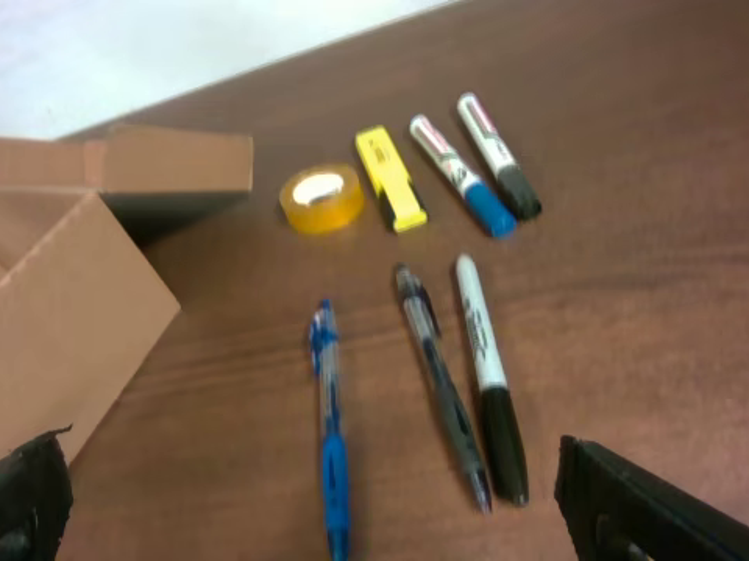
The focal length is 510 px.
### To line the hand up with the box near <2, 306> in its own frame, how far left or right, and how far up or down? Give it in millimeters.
148 mm left and 38 mm down

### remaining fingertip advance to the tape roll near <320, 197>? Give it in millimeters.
279 mm

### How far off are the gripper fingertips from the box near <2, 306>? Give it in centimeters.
20.5 cm

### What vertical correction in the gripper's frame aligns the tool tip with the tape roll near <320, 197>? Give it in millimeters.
25 mm down

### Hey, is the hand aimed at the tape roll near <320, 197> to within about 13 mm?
No

